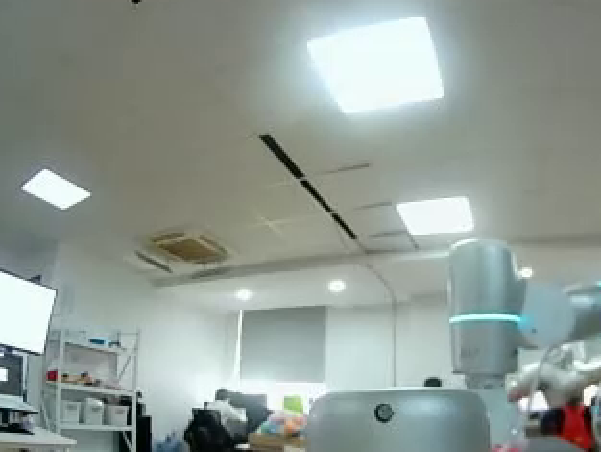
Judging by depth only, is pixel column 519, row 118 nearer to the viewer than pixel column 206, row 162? Yes.
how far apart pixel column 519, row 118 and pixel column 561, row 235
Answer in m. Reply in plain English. The distance is about 1.96 m.
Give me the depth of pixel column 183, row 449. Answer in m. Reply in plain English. Close to 4.88 m.
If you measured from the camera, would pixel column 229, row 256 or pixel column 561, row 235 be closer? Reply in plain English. I'd say pixel column 561, row 235.
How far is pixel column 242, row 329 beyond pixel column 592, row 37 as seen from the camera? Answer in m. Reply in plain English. Roughly 4.18 m farther from the camera.
